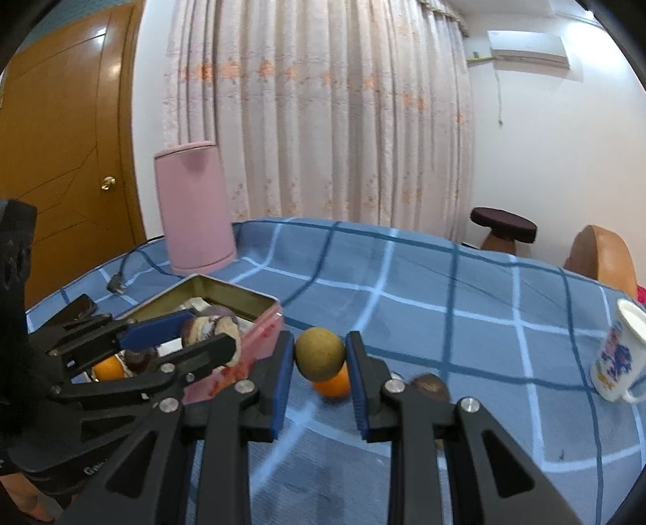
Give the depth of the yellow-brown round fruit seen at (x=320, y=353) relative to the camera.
Approximately 10.7 centimeters.
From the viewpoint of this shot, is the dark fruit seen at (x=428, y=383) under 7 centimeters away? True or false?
false
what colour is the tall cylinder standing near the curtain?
The tall cylinder is pink.
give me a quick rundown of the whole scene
A black gripper reaches over a surface covered with a checked cloth, with round fruit-like items, an open container, a tall cylinder and a mug on it. Behind it are a wooden door, long patterned curtains, a stool and a wall-mounted air conditioner.
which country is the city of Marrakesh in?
Morocco
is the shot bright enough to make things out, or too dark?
bright enough, things are clear
